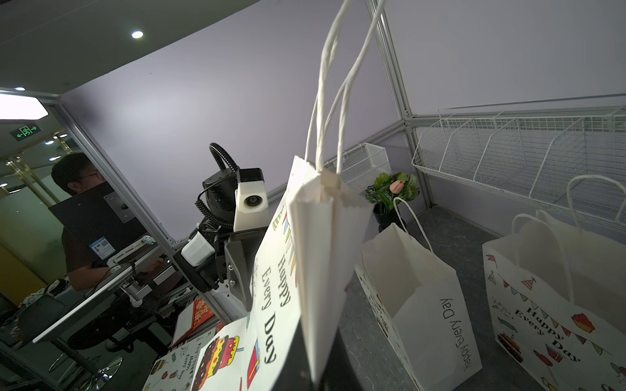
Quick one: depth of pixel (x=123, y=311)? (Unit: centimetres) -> About 124.3 centimetres.
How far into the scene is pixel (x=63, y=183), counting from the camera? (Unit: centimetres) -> About 114.2 centimetres.
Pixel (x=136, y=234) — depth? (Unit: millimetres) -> About 858 millimetres.
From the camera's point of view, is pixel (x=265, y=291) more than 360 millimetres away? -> No.
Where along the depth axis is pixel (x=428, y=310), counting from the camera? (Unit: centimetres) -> About 39.9 centimetres.
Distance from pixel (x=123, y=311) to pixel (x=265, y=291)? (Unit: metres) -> About 1.624 metres.
